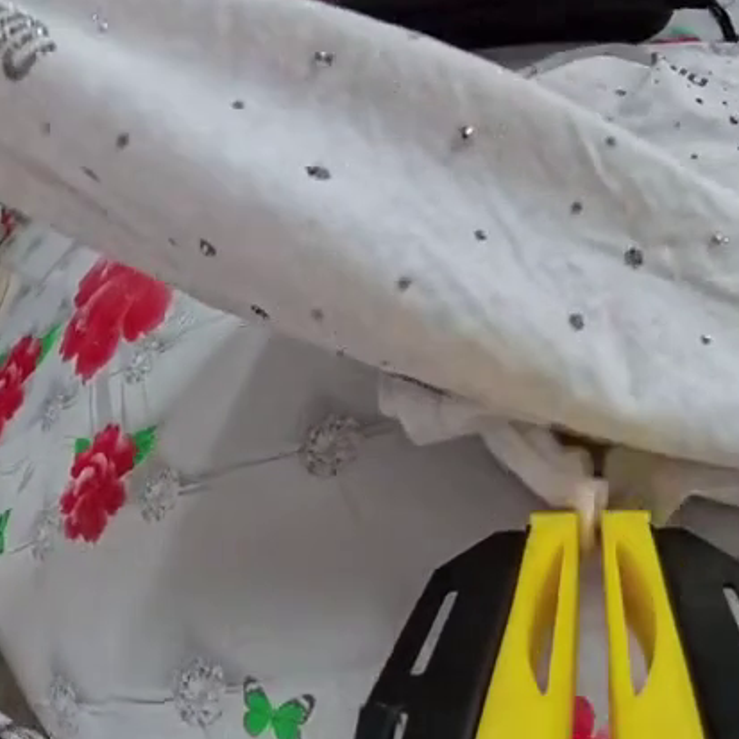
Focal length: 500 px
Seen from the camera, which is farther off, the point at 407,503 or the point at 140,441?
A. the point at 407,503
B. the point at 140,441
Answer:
B. the point at 140,441
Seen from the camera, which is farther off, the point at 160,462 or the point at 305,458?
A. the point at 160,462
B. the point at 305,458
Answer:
A. the point at 160,462
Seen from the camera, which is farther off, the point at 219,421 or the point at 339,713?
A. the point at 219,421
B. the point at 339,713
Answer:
A. the point at 219,421
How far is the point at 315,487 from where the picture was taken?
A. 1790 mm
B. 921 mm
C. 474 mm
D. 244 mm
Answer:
D. 244 mm
